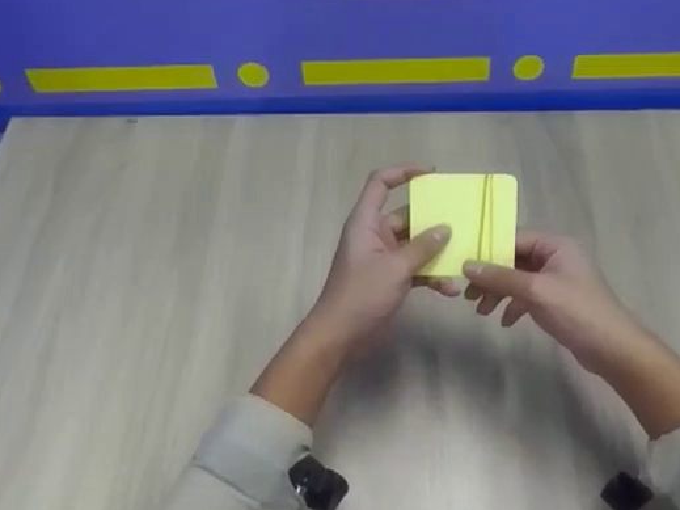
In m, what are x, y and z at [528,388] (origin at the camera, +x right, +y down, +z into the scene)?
(0.174, 0.123, 0.625)

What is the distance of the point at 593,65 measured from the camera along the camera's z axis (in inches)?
30.93

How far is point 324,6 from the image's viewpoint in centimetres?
75.1

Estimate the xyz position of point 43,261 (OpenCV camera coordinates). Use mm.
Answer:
(-311, 8, 764)

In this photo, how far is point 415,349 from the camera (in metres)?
0.658

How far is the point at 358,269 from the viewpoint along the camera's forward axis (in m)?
0.507

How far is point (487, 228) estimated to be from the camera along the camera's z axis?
538 millimetres

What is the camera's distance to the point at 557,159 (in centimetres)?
77.8

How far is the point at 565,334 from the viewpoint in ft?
1.575

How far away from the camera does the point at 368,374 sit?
64.6 centimetres

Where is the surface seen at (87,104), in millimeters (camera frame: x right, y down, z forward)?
(-301, -180, 866)

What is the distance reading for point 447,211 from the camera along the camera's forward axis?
54.5 cm
